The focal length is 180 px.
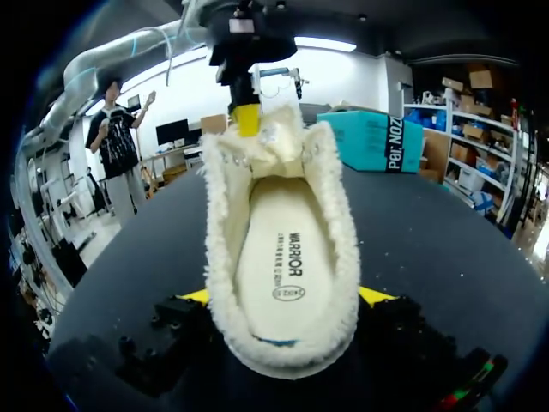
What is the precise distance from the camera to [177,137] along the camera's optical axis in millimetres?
2468

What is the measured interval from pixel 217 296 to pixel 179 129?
11.086 ft

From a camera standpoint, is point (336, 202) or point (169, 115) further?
point (169, 115)

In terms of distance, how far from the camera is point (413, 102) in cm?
249.8

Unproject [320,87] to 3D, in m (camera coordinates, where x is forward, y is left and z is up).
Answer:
(2.647, -0.632, 2.439)

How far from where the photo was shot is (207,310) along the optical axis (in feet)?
0.27

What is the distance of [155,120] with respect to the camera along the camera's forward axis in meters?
2.33

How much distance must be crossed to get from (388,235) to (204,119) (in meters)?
1.90

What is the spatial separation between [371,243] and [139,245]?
10.60 inches

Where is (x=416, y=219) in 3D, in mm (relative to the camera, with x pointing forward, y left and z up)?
(198, -176, 0)

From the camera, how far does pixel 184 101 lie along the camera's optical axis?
7.682ft

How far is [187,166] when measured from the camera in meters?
1.24

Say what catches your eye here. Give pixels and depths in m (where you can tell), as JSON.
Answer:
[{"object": "tongue", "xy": [270, 146]}, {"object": "insole", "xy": [283, 267], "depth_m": 0.107}]

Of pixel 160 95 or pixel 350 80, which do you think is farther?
pixel 350 80

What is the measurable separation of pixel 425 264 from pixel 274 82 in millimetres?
3231

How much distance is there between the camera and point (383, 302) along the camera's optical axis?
0.240 feet

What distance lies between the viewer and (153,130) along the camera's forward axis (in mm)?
2403

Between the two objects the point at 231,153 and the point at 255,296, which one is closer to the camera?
the point at 255,296
